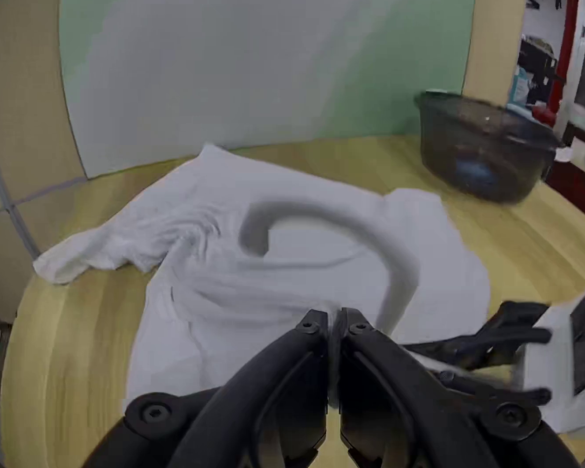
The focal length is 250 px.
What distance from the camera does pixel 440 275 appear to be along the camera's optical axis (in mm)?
281

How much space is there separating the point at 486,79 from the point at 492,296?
0.891m

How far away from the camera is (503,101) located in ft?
2.312

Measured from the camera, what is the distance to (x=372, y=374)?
0.067 meters

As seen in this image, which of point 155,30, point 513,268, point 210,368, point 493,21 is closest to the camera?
point 210,368

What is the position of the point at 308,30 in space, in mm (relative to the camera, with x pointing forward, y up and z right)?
(441, 457, 17)

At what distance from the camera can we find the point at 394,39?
473 millimetres

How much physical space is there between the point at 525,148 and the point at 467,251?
206 millimetres

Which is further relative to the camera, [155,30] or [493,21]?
[493,21]

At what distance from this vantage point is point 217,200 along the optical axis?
1.387 feet

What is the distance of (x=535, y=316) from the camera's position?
9.3cm

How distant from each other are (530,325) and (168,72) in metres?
0.678

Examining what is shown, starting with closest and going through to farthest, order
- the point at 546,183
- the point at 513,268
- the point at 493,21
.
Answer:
the point at 513,268 → the point at 493,21 → the point at 546,183

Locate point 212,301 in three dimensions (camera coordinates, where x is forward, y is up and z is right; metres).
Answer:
(0.282, -0.079, -0.094)

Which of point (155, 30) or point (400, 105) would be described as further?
point (400, 105)

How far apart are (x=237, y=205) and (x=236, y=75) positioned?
0.316 m

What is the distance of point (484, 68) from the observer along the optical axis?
587 mm

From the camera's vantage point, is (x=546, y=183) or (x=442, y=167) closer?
(x=442, y=167)

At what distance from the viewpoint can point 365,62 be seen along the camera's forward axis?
0.510m

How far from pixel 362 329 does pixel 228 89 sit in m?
0.576

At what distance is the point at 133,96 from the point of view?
452 mm

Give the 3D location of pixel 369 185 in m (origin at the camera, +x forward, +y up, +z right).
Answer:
(0.456, 0.092, 0.146)

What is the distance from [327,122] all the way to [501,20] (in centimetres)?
83.4
